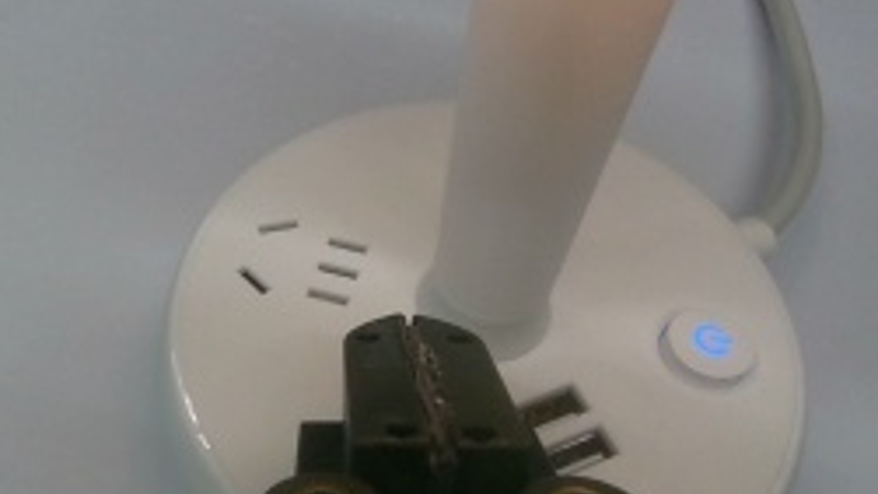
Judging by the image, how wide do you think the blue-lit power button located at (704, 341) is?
1.7 centimeters.
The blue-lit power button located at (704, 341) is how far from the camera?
13.6 centimeters.
